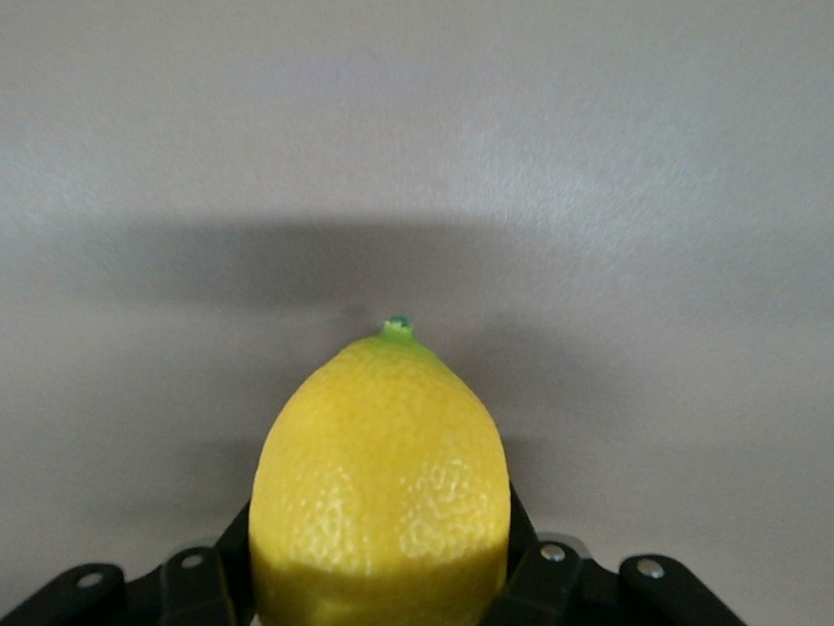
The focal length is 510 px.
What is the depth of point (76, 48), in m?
0.168
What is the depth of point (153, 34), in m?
0.166
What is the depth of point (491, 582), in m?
0.111
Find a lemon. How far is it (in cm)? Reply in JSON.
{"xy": [381, 505], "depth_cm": 10.7}
